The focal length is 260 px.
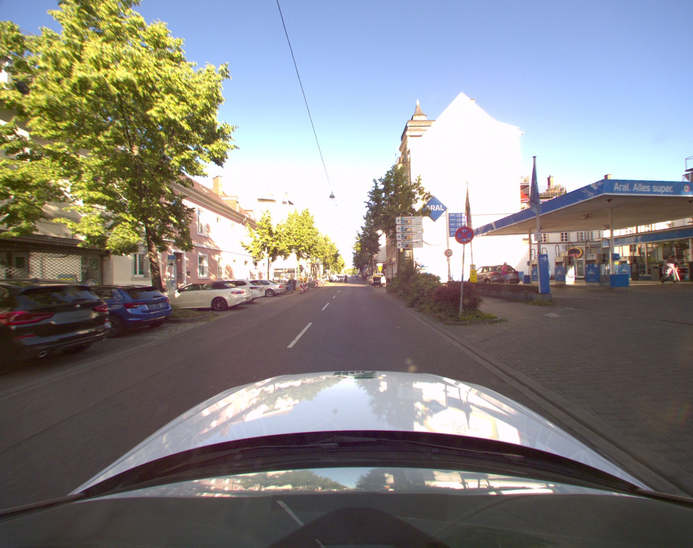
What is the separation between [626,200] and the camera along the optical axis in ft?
37.0

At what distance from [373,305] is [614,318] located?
8458 mm

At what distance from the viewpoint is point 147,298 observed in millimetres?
7622

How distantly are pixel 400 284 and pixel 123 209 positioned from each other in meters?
14.0

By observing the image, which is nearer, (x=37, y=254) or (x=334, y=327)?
(x=334, y=327)

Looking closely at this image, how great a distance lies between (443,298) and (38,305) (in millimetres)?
9720

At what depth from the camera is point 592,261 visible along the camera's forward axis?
46.1 feet

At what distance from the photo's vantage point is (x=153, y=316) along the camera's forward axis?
780cm

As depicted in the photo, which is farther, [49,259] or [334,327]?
[49,259]

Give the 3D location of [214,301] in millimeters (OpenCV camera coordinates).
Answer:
(-6539, 1361, 12422)

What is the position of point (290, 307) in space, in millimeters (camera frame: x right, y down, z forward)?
(-3076, 1754, 13057)

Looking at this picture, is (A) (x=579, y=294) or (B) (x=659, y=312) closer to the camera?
(B) (x=659, y=312)

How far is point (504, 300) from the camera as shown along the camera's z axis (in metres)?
12.1

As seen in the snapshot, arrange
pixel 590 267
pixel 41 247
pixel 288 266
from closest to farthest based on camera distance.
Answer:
pixel 41 247, pixel 590 267, pixel 288 266

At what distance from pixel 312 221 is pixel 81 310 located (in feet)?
107

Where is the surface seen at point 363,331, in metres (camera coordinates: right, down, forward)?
(0.33, 1.59, 7.04)

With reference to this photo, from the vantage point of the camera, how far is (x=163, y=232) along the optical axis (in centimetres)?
984

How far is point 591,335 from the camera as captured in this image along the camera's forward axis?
17.9ft

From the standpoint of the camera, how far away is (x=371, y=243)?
44.7m

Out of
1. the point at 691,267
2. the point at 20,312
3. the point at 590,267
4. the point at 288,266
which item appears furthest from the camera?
the point at 288,266

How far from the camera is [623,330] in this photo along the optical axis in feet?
18.9

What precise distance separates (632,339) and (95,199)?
12919mm

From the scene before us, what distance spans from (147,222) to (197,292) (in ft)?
12.5
